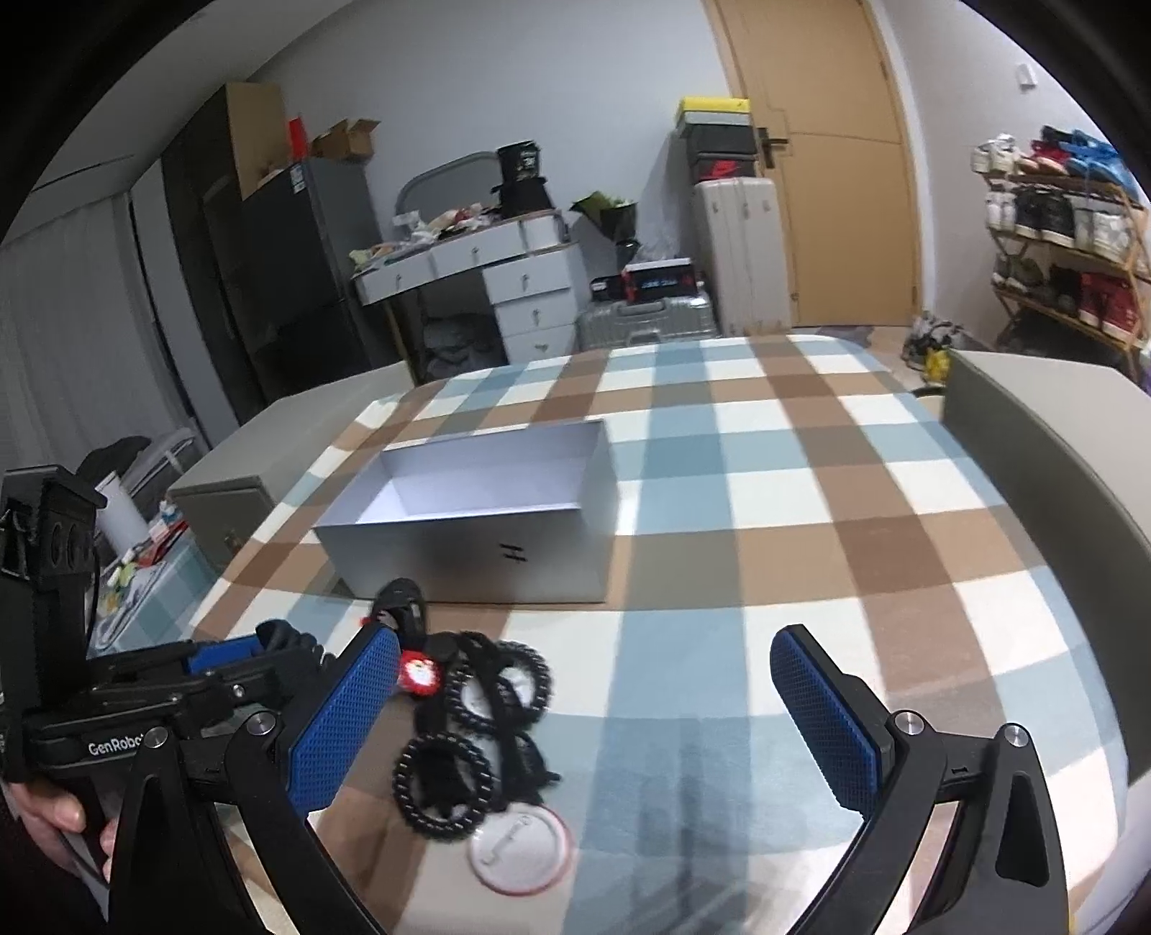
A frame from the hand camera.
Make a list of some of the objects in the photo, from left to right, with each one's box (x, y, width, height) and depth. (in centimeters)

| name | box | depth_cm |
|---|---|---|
| black refrigerator | [242, 158, 158, 242] | 142.7 |
| silver open box | [314, 421, 304, 182] | 20.9 |
| round white lid | [468, 803, 104, 93] | 13.3 |
| grey suitcase | [577, 291, 142, 59] | 140.9 |

